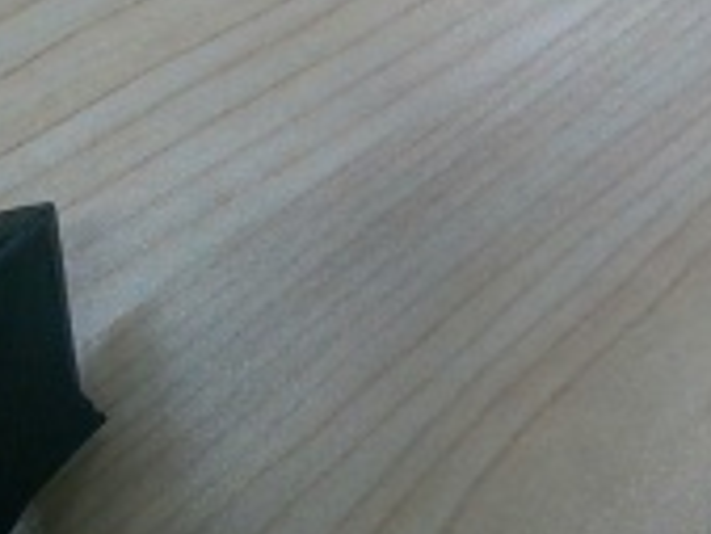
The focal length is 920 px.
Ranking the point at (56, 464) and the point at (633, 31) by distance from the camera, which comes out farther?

point at (633, 31)

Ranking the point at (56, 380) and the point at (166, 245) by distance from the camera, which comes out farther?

point at (166, 245)

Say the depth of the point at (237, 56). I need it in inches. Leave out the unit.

4.5

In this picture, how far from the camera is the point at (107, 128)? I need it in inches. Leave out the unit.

4.4

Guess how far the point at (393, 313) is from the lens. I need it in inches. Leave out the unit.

3.9

